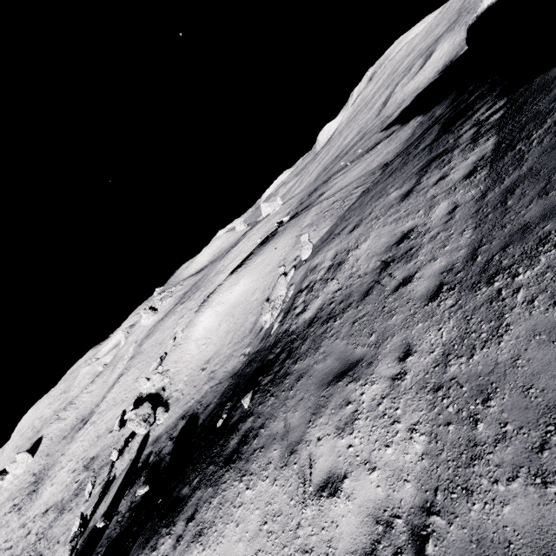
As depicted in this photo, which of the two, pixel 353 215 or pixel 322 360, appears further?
pixel 353 215

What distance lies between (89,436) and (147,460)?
2886 cm

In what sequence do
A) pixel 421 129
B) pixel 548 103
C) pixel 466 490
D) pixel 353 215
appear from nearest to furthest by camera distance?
pixel 466 490 → pixel 548 103 → pixel 353 215 → pixel 421 129

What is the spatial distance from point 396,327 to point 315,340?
105 inches

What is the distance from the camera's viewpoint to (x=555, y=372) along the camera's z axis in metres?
2.80

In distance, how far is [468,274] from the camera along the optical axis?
15.6 ft

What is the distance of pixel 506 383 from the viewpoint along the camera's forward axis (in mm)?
3137

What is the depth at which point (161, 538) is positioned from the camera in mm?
6418

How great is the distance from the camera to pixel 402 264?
6734mm

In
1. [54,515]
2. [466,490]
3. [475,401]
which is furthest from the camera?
[54,515]

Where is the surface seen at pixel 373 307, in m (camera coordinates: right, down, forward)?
(2.20, 0.69, 6.42)

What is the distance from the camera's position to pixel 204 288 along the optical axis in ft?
124

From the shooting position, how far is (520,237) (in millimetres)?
4250

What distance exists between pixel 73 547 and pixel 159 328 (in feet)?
105

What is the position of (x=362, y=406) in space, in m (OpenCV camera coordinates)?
(1.40, 2.12, 4.60)

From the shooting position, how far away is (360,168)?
70.7 feet

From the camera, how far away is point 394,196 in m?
9.78

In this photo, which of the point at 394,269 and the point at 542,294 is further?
the point at 394,269

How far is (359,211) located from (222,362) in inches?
398

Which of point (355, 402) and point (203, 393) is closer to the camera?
point (355, 402)

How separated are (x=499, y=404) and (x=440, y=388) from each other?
793 millimetres

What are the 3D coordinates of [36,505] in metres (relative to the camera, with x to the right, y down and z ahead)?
(-27.31, 25.64, 31.38)

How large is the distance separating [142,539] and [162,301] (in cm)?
5551
